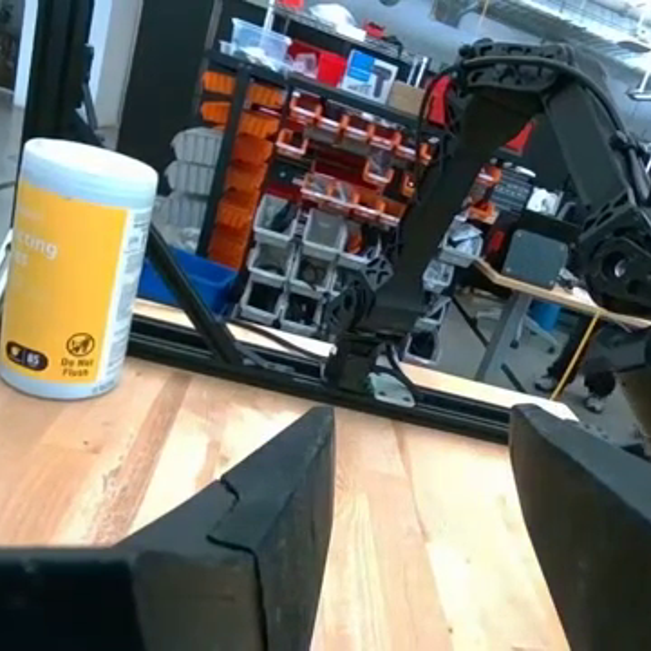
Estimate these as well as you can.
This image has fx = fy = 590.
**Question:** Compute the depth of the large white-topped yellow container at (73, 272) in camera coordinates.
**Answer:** 48 cm

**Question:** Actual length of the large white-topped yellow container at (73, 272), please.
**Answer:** 22 cm

